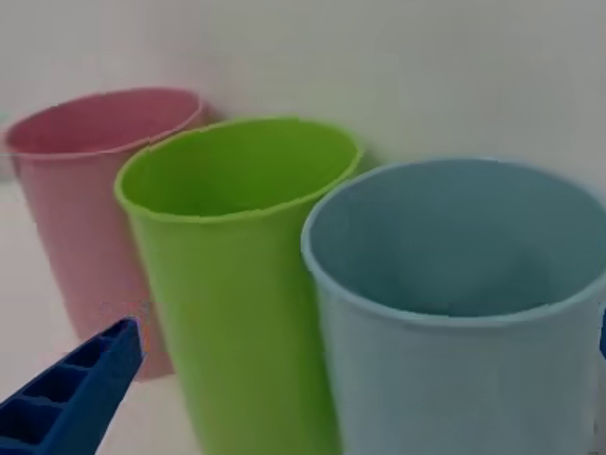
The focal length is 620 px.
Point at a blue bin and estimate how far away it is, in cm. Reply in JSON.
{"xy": [460, 342], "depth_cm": 25.2}
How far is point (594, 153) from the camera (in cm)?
35.5
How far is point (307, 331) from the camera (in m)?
0.391
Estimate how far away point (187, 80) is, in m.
0.569
